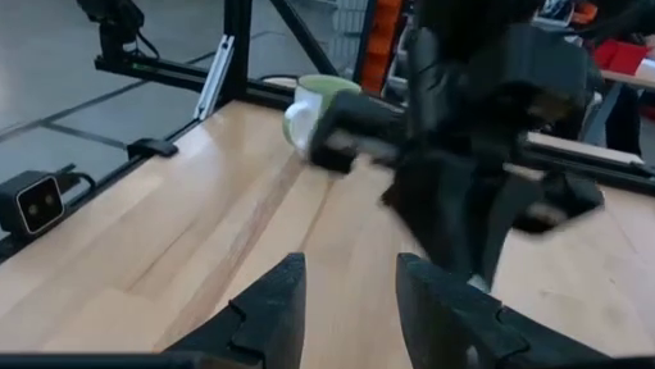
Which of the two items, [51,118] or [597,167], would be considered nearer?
[597,167]

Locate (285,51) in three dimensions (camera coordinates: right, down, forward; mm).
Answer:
(-359, -1107, 3500)

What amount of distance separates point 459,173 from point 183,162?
38.6 cm

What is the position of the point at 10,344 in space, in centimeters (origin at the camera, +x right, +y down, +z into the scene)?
(-22.0, 11.0, 27.2)

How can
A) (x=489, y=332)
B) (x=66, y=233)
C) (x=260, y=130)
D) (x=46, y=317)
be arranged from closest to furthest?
(x=489, y=332), (x=46, y=317), (x=66, y=233), (x=260, y=130)

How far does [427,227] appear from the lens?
239 mm

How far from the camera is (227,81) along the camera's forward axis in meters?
0.705

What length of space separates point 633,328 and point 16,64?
12.360ft

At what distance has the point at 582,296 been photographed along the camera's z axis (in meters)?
0.418

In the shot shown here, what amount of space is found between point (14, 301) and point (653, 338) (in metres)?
0.542

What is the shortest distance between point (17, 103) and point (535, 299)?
296.8cm

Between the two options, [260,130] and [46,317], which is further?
[260,130]

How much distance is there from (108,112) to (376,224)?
255.6cm

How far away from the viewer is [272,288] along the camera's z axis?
3.18 inches

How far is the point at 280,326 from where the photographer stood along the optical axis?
0.217 feet

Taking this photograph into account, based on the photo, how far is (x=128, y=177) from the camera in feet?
1.544

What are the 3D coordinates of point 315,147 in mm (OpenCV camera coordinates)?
(-7, -22, 250)

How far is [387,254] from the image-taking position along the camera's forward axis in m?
0.426

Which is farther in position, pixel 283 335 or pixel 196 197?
pixel 196 197

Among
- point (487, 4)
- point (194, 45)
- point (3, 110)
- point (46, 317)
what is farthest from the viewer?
point (194, 45)

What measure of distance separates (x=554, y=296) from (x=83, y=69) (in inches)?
138.03

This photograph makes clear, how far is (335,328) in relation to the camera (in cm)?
33.2

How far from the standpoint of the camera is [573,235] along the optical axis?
51.8 cm
